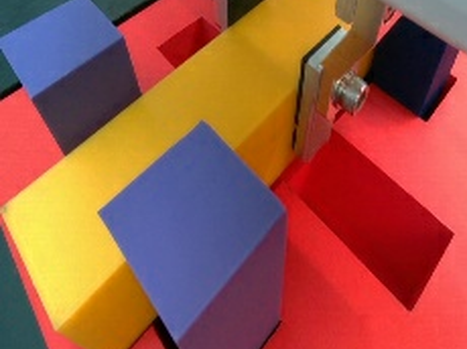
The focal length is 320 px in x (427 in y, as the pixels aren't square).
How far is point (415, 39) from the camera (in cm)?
13.8
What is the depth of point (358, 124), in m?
0.154
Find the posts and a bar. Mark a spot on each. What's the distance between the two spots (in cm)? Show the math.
Posts: at (204, 244), depth ~ 6.5 cm
Bar: at (175, 98), depth ~ 11.1 cm
Gap in the image plane ~ 3.5 cm
Depth gap = 11.1 - 6.5 = 4.6 cm
Straight-line distance = sqrt(gap in the image plane**2 + depth gap**2) = sqrt(3.5**2 + 4.6**2) = 5.8 cm
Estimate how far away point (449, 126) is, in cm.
15.1
